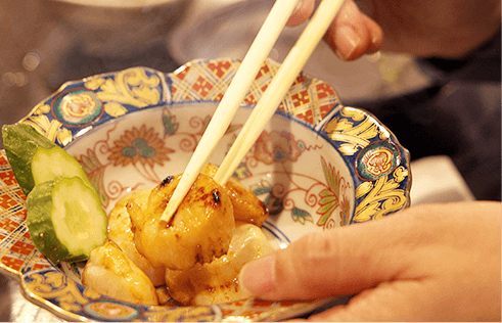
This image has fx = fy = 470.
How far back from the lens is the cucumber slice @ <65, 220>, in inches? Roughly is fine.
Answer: 7in
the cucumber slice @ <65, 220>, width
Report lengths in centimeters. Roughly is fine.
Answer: 3cm
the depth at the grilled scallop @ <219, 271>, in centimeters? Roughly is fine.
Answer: 18cm
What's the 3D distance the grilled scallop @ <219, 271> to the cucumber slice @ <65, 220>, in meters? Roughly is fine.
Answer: 0.06m
